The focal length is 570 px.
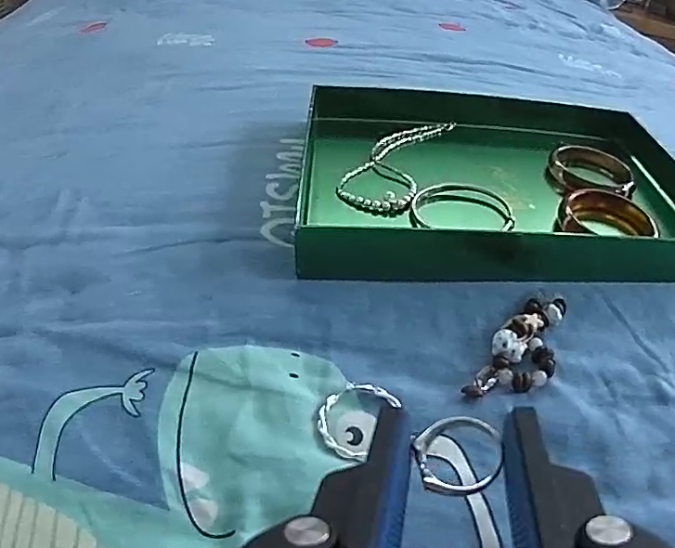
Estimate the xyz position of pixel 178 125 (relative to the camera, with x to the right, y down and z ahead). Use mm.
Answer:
(-144, -128, 479)

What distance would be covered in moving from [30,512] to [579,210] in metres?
0.39

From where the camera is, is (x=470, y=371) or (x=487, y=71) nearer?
(x=470, y=371)

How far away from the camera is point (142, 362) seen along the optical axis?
27.5 centimetres

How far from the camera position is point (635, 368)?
0.894ft

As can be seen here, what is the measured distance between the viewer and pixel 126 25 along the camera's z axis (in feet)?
2.53

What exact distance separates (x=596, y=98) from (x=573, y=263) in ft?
1.31

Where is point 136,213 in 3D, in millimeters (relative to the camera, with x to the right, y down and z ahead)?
(-138, -40, 372)

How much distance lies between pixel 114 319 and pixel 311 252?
0.12 m

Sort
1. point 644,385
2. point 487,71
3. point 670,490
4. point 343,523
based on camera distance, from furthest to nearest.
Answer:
point 487,71 > point 644,385 > point 670,490 > point 343,523

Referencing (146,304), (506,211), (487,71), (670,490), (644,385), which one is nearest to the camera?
(670,490)

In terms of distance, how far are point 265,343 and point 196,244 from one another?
93 mm

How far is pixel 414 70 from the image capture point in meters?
0.62

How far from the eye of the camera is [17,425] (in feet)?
0.80

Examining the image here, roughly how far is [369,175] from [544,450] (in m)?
0.34

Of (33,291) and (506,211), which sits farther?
(506,211)

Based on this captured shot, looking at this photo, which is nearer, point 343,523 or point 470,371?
point 343,523

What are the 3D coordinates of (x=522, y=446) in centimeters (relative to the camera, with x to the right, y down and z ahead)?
(3.4, 3.3, 10.0)

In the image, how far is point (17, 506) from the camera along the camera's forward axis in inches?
8.38

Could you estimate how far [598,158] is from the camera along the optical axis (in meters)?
0.44

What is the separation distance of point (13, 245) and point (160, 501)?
220 mm

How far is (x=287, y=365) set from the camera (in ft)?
0.91

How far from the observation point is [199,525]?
0.22 m
